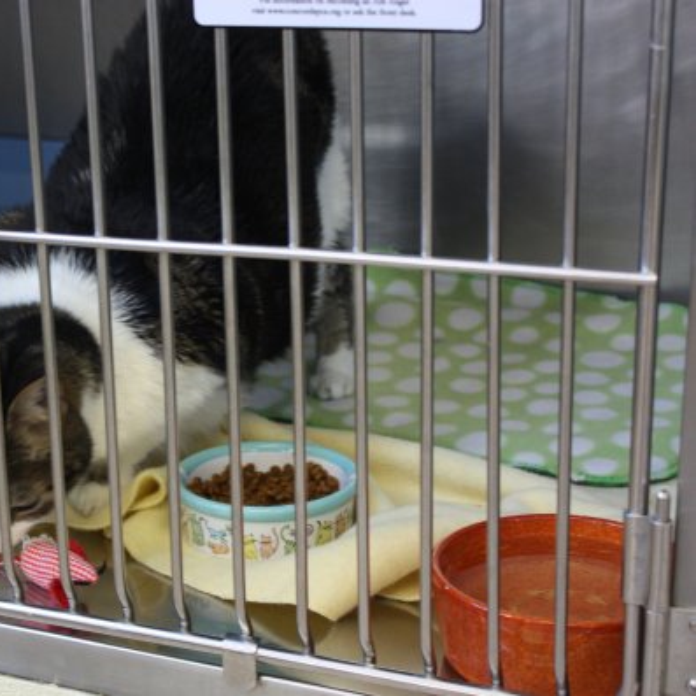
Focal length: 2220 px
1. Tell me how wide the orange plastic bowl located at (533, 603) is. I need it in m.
0.121 m
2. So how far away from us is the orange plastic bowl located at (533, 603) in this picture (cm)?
It's 138.9 cm away.
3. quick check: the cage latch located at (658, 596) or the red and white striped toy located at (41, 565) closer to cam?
The cage latch is closest.
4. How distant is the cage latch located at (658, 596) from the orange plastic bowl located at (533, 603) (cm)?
Straight line: 14.1 cm.
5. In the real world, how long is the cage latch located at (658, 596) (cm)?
Probably 11.4 cm.
